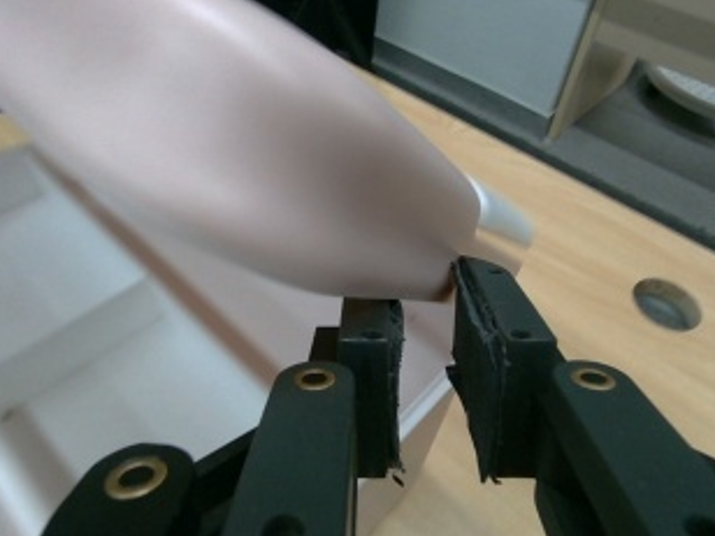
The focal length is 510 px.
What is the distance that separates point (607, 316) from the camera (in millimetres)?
348

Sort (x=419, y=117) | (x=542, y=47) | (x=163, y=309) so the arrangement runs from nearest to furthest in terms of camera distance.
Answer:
(x=163, y=309)
(x=419, y=117)
(x=542, y=47)

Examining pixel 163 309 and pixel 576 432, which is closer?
pixel 576 432

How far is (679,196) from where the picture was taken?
4.559 feet

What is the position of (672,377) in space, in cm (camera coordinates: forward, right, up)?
(31.7, 20.5, -7.1)

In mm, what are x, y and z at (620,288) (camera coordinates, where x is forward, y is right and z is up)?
(366, 197, -16)

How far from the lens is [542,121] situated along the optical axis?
1.538 m

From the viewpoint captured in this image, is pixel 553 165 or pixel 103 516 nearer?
pixel 103 516

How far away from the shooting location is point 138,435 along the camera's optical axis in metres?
0.279

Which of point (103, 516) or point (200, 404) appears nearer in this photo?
point (103, 516)

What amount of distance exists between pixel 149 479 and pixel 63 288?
33.5 cm

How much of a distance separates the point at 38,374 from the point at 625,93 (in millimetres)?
1999

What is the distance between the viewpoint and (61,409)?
28.9cm

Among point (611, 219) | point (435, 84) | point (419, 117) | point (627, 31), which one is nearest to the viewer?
point (611, 219)

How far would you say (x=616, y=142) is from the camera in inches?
61.39

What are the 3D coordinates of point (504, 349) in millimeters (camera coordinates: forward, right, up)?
(72, 22, -12)

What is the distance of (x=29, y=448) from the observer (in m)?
0.273

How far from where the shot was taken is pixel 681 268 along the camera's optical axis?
0.383 m

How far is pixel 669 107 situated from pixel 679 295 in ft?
5.583

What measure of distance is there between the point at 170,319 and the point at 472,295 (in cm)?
27.9

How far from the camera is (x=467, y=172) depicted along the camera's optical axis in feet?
1.482

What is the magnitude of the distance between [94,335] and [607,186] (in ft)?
4.699

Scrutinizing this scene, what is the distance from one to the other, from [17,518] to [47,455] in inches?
1.22
